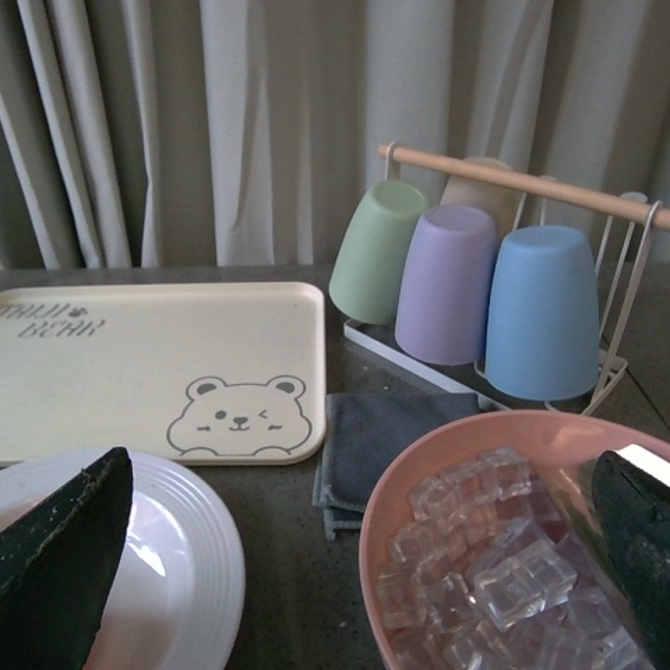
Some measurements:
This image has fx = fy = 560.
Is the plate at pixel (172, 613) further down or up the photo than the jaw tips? Down.
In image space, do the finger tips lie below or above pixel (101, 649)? Above.
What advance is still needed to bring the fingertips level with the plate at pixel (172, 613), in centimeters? Around 11.4 centimeters.
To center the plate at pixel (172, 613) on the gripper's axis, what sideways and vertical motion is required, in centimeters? 8.9 centimeters left, then 21.5 centimeters down.
